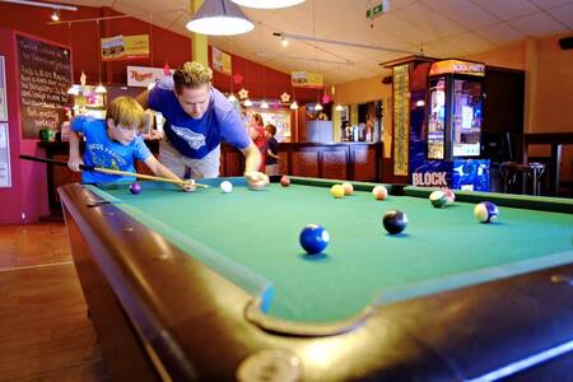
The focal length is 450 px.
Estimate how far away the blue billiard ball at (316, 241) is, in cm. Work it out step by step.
Edges: (298, 239), (329, 239)
Actual size ≈ 7.1 cm
Apparent size = 329 − 298 = 31 px
Depth = focal length × actual size / apparent size = 450 × 7.1 / 31 = 103.1 cm
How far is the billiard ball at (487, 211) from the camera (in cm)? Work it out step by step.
Edges: (473, 212), (498, 212)
Actual size ≈ 8.0 cm
Apparent size = 498 − 473 = 25 px
Depth = focal length × actual size / apparent size = 450 × 8.0 / 25 = 144.0 cm
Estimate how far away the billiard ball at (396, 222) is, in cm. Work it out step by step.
Edges: (382, 222), (407, 222)
Actual size ≈ 7.2 cm
Apparent size = 407 − 382 = 25 px
Depth = focal length × actual size / apparent size = 450 × 7.2 / 25 = 129.6 cm
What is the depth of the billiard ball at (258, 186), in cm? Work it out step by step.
Edges: (248, 186), (266, 184)
Actual size ≈ 10.5 cm
Apparent size = √((266 − 248)² + (186 − 184)²) = 18 px
Depth = focal length × actual size / apparent size = 450 × 10.5 / 18 = 262.5 cm
